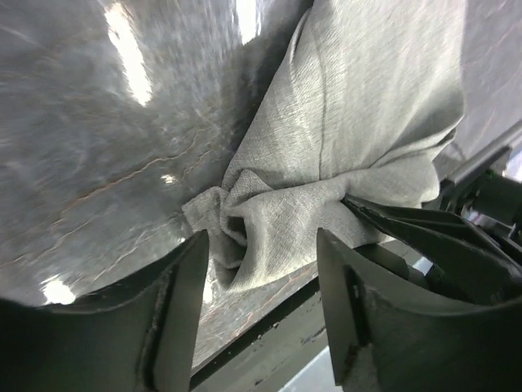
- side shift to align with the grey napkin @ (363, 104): Right: 65 millimeters.
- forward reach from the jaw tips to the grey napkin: 97 millimeters.
